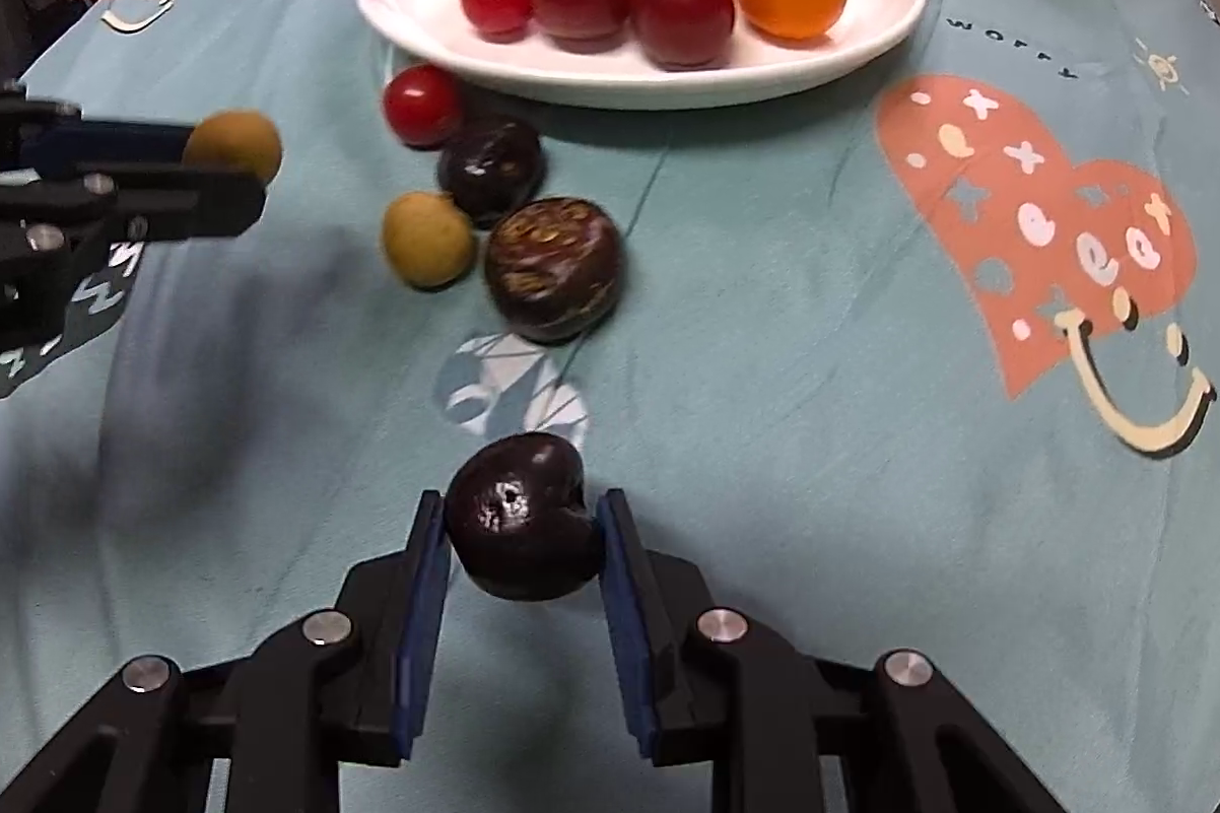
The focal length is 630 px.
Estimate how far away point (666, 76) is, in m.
0.166
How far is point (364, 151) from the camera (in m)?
0.225
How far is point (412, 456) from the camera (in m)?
0.167
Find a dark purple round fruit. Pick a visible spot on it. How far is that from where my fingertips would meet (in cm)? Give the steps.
Where the fingertips would meet: pixel (531, 524), depth ≈ 12.9 cm
Dark purple round fruit: pixel (521, 532), depth ≈ 10.6 cm
Forward = object depth - fingertip depth = 10.6 - 12.9 = -2.3 cm
Right of the fingertips ≈ -0.2 cm
Down from the fingertips ≈ -0.5 cm
Straight-line distance = √(forward² + right² + down²) = √((-2.3)² + (-0.2)² + (-0.5)²) = 2.4 cm
